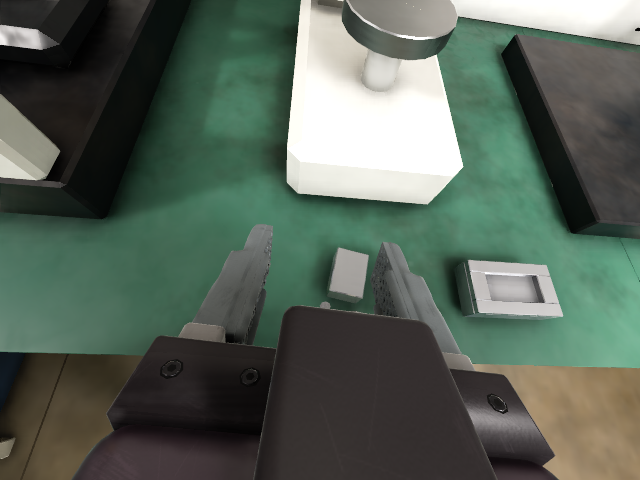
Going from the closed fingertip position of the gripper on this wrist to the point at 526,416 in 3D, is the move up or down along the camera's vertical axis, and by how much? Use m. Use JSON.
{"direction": "down", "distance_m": 0.035}

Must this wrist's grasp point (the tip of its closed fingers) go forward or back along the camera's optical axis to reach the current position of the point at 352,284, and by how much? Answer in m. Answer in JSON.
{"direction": "forward", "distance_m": 0.125}

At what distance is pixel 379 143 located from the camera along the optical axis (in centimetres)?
28.7

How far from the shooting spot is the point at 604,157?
1.297 ft

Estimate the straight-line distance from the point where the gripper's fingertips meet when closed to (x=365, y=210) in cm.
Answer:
21.3

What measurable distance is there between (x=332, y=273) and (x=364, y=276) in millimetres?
34

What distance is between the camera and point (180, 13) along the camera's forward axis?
45.2 centimetres

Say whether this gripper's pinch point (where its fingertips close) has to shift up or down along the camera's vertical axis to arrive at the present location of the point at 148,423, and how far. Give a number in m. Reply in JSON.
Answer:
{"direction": "down", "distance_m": 0.028}

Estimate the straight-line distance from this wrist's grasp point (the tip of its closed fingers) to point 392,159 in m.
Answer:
0.178

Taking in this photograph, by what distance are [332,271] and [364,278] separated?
3.5cm

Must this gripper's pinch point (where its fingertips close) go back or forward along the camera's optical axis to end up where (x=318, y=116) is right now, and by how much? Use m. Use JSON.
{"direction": "forward", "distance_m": 0.134}

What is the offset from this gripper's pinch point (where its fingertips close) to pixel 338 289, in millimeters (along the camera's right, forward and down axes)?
(17, 121, 43)

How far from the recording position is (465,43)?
1.789 feet

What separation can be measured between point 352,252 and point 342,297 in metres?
0.050

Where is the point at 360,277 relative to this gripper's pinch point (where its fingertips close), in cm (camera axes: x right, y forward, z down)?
(4.1, 12.9, 3.2)

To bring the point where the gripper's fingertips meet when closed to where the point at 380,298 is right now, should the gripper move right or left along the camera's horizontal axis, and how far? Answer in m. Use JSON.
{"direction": "right", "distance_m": 0.029}

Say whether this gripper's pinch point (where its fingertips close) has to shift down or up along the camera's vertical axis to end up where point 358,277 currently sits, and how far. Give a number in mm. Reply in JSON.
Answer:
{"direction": "down", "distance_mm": 32}

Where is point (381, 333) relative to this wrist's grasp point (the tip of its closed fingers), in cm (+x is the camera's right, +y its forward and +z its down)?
(0.9, -10.6, 1.0)

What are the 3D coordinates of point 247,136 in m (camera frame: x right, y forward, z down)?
(-0.103, 0.384, -0.147)

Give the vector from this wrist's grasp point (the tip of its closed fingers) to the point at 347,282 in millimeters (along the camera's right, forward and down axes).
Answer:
(26, 125, 37)
